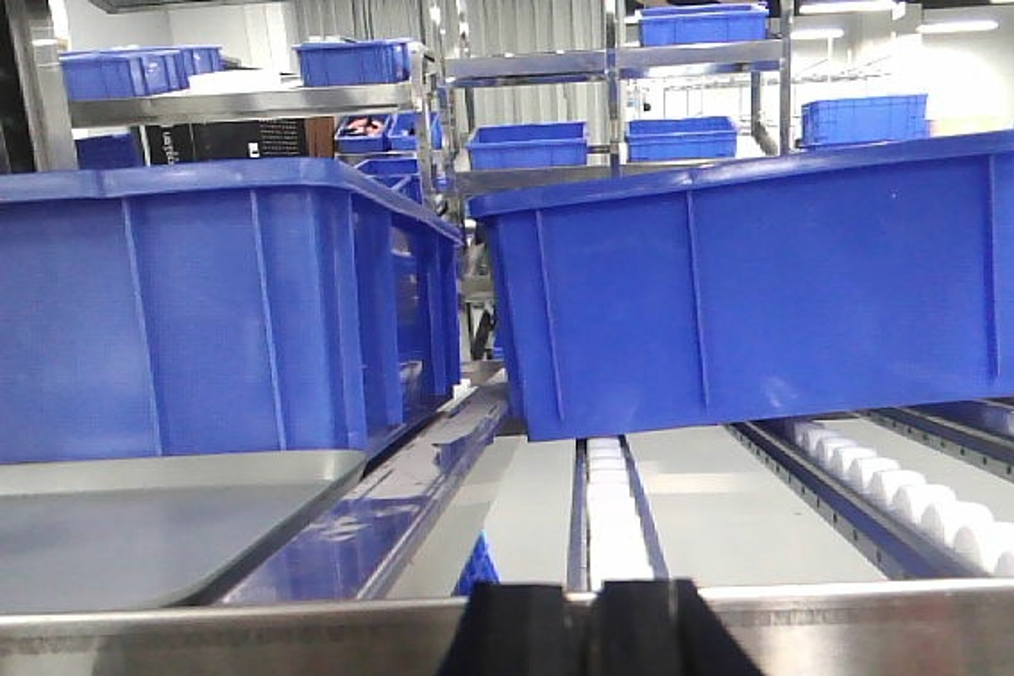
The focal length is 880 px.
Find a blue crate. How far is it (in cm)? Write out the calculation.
Position in the image: (224, 304)
Endpoints: (224, 162), (232, 452)
Span in pixels = √((232 - 224)² + (452 - 162)²) = 290 px
True span ≈ 15.1 cm
Depth = focal length · true span / span in pixels = 880 · 15.1 / 290 = 45.8 cm
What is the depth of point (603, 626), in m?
0.10
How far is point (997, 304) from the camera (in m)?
0.58
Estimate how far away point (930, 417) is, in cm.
63.6
